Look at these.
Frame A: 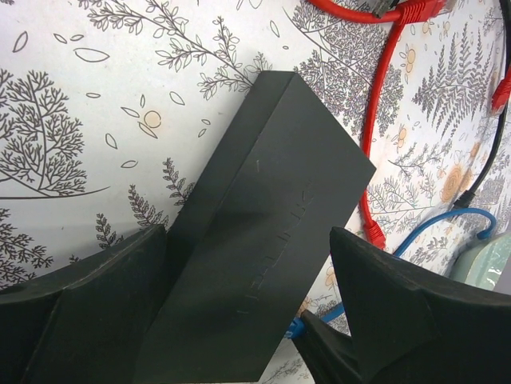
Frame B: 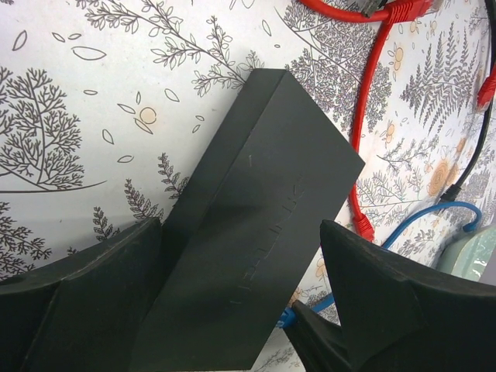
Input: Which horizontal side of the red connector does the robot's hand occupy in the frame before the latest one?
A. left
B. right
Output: A
